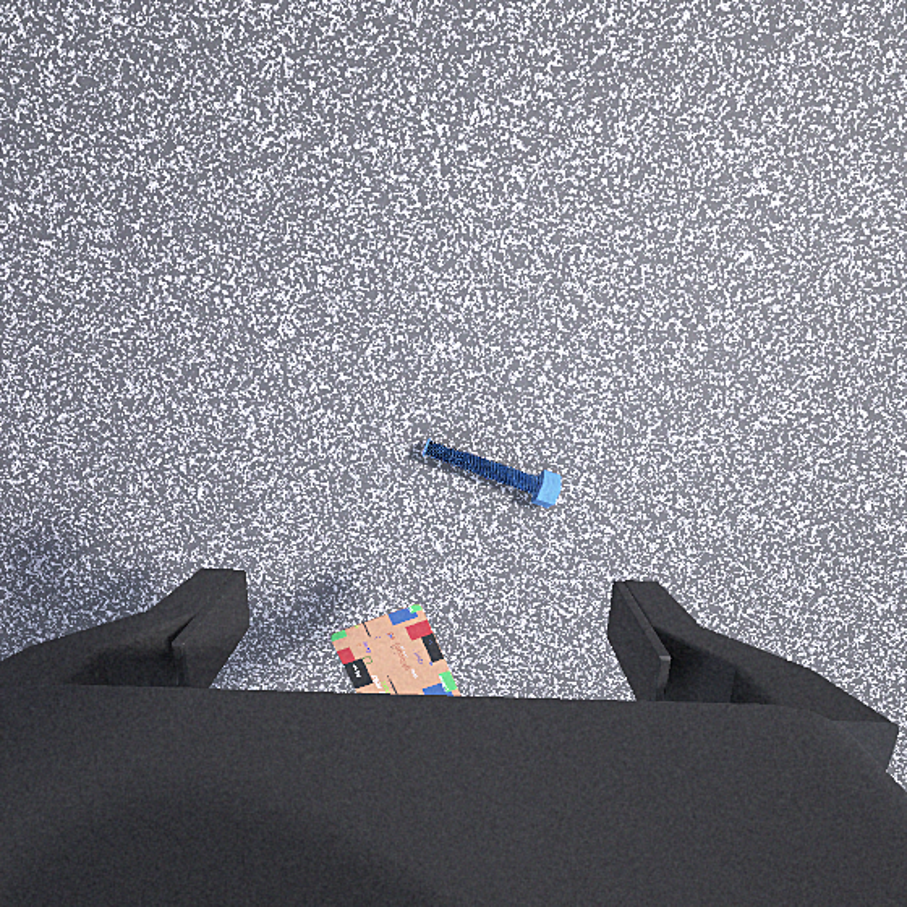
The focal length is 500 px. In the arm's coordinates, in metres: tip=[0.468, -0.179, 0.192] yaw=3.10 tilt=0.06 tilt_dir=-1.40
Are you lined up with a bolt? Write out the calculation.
Bolt: at (499, 472)
Spot straight below the gripper: (447, 471)
Error right in the picture ≈ 0.026 m
Error up in the picture ≈ 0.003 m
Picture right, in the arm's axes = (cos(yaw), sin(yaw)) = (cos(3.10), sin(3.10)) = (-0.999, 0.042)
Picture up, in the arm's axes = (-sin(yaw), cos(yaw)) = (-0.042, -0.999)
Move = error right · picture right + error up · picture up = 0.026 · (-0.999, 0.042) + 0.003 · (-0.042, -0.999) = (-0.026, -0.002) m
New position = tip + move = (0.468, -0.179) + (-0.026, -0.002) = (0.442, -0.181) m
Distance to move = √((-0.026)² + (-0.002)²) = 0.026 m
Lined up (within 0.02 m)? 0.026 ≥ 0.02, so no
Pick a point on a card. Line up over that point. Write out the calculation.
Card: at (396, 655)
Spot straight below the gripper: (447, 471)
Error right in the picture ≈ -0.026 m
Error up in the picture ≈ -0.104 m
Picture right, in the arm's axes = (cos(yaw), sin(yaw)) = (cos(3.10), sin(3.10)) = (-0.999, 0.042)
Picture up, in the arm's axes = (-sin(yaw), cos(yaw)) = (-0.042, -0.999)
Move = error right · picture right + error up · picture up = -0.026 · (-0.999, 0.042) + (-0.104) · (-0.042, -0.999) = (0.030, 0.103) m
New position = tip + move = (0.468, -0.179) + (0.030, 0.103) = (0.498, -0.076) m
Distance to move = √(0.030² + 0.103²) = 0.107 m
Already lined up (within 0.02 m)? 0.107 ≥ 0.02, so no
